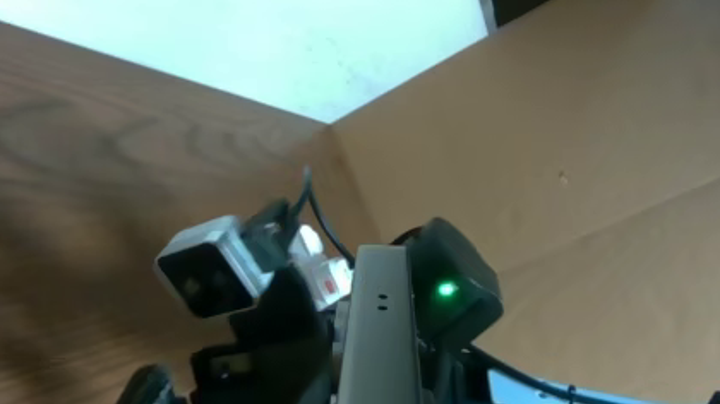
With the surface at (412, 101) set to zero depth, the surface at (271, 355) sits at -81.6 cm.
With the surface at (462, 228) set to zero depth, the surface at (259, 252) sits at -79.2 cm.
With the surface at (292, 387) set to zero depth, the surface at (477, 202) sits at 77.9 cm.
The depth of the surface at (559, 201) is 99.7 cm.
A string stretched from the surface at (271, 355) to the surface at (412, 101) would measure 87.3 cm.
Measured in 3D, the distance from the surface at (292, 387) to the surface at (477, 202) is 82.5 cm.
